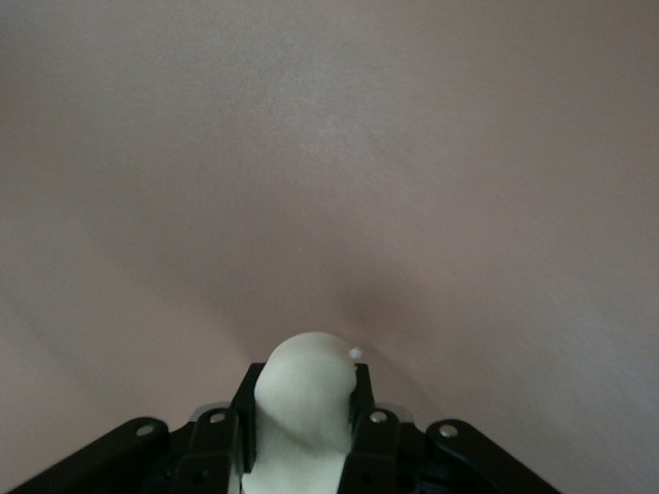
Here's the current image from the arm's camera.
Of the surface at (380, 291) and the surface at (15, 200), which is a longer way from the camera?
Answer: The surface at (15, 200)
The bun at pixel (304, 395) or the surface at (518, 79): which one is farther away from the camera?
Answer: The surface at (518, 79)
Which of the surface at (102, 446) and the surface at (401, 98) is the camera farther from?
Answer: The surface at (401, 98)
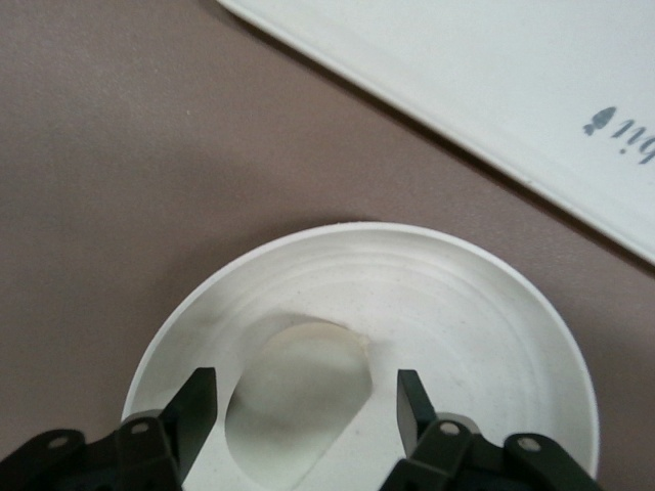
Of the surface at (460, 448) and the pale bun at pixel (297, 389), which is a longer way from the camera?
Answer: The pale bun at pixel (297, 389)
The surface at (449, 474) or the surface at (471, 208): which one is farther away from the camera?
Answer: The surface at (471, 208)
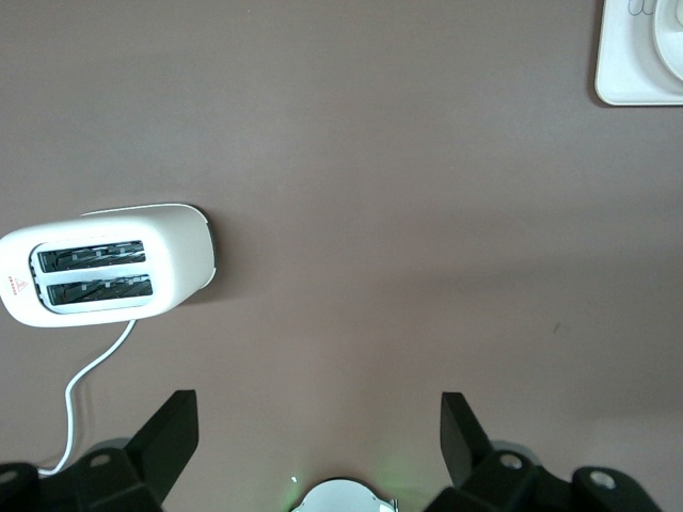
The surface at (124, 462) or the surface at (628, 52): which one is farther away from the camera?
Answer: The surface at (628, 52)
